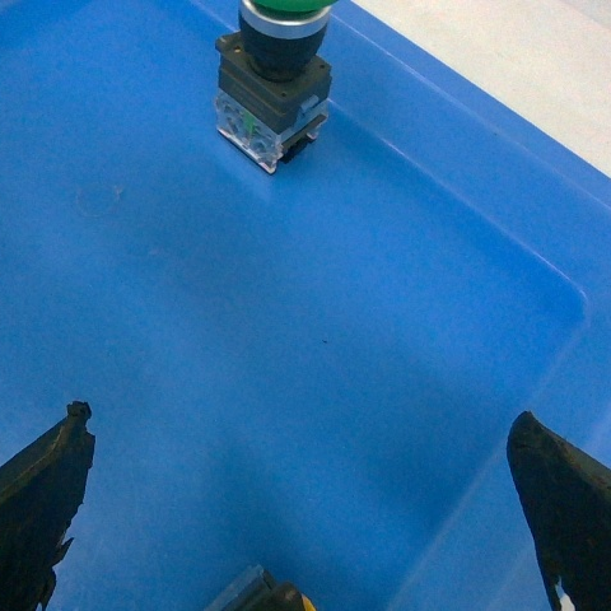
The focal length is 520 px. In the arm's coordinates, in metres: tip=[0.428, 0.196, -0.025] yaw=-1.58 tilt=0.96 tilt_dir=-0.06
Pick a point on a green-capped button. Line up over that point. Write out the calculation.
Green-capped button: pixel (274, 77)
Where the gripper would land: (268, 481)
Error right in the picture: about -0.004 m
Error up in the picture: about 0.123 m
Picture right, in the arm's axes = (cos(yaw), sin(yaw)) = (cos(-1.58), sin(-1.58)) = (-0.009, -1.000)
Picture up, in the arm's axes = (-sin(yaw), cos(yaw)) = (1.000, -0.009)
Move = error right * picture right + error up * picture up = -0.004 * (-0.009, -1.000) + 0.123 * (1.000, -0.009) = (0.123, 0.003) m
Goal = tip + move = (0.428, 0.196) + (0.123, 0.003) = (0.551, 0.199) m
Length of the move = sqrt(0.123^2 + 0.003^2) = 0.123 m
Lined up to begin with (within 0.02 m)? 0.123 >= 0.02, so no
